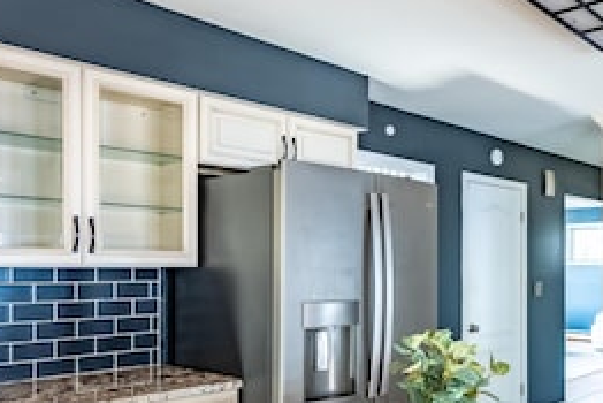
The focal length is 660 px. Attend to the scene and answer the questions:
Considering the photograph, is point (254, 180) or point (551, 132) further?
point (551, 132)

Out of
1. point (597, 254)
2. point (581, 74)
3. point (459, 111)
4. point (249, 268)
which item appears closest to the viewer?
point (249, 268)

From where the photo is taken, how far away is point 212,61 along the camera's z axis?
10.7 feet

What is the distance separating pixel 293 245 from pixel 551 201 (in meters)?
3.87

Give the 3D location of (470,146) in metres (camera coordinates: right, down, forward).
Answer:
(1.33, -0.43, 5.06)

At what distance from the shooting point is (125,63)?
3.02 metres

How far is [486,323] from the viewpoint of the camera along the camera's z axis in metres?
4.93

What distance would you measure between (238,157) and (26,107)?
32.6 inches

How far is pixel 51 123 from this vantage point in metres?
2.89

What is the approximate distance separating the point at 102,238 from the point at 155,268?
313 mm

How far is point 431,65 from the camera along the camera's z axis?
3.57 m

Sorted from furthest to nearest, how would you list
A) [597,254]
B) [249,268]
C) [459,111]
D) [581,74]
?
[597,254]
[459,111]
[581,74]
[249,268]

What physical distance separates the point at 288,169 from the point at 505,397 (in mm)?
3348

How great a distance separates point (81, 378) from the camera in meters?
2.87

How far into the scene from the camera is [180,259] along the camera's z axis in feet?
9.90

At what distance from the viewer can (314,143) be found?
3500mm

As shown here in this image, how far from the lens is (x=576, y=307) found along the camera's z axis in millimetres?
9254

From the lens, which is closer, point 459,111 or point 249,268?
point 249,268

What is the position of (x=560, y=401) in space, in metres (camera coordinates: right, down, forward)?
(2.39, 1.84, 5.58)

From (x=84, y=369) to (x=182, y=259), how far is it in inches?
24.5

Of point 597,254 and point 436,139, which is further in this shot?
point 597,254

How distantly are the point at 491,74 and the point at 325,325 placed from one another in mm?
1804

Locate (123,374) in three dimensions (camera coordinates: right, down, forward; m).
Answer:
(-0.74, 0.75, 2.96)
